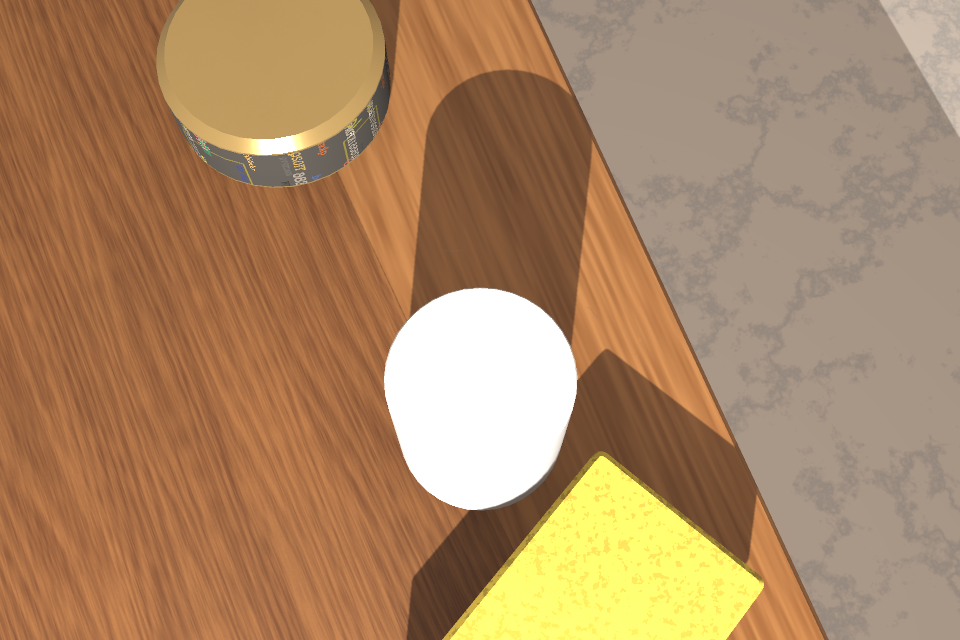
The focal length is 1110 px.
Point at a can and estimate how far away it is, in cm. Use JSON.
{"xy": [275, 85], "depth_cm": 40.4}
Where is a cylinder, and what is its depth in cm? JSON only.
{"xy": [480, 396], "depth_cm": 33.2}
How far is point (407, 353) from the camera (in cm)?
33.7
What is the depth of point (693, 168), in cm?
130.4
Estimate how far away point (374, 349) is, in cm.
40.8
